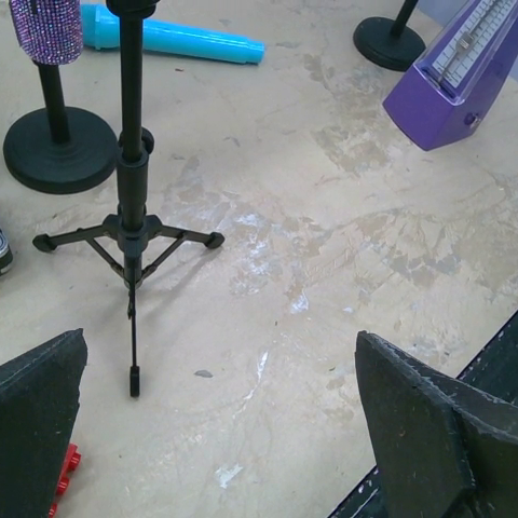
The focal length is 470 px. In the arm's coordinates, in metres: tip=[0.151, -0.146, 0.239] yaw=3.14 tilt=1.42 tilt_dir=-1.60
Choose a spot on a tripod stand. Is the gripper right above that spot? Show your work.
Tripod stand: at (132, 227)
Going straight down, the gripper lands at: (178, 466)
Gap right in the picture ≈ -0.048 m
Gap up in the picture ≈ 0.134 m
Picture right, in the arm's axes = (cos(yaw), sin(yaw)) = (cos(3.14), sin(3.14)) = (-1.000, 0.002)
Picture up, in the arm's axes = (-sin(yaw), cos(yaw)) = (-0.002, -1.000)
Move = gap right × picture right + gap up × picture up = -0.048 × (-1.000, 0.002) + 0.134 × (-0.002, -1.000) = (0.048, -0.134) m
New position = tip + move = (0.151, -0.146) + (0.048, -0.134) = (0.199, -0.280) m
Distance to move = √(0.048² + (-0.134)²) = 0.142 m
Lined up (within 0.02 m)? 0.142 ≥ 0.02, so no
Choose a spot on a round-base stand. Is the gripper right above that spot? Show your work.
Round-base stand: at (65, 167)
Going straight down, the gripper lands at: (178, 466)
Gap right in the picture ≈ -0.129 m
Gap up in the picture ≈ 0.258 m
Picture right, in the arm's axes = (cos(yaw), sin(yaw)) = (cos(3.14), sin(3.14)) = (-1.000, 0.002)
Picture up, in the arm's axes = (-sin(yaw), cos(yaw)) = (-0.002, -1.000)
Move = gap right × picture right + gap up × picture up = -0.129 × (-1.000, 0.002) + 0.258 × (-0.002, -1.000) = (0.128, -0.258) m
New position = tip + move = (0.151, -0.146) + (0.128, -0.258) = (0.279, -0.404) m
Distance to move = √(0.128² + (-0.258)²) = 0.288 m
Lined up (within 0.02 m)? 0.288 ≥ 0.02, so no
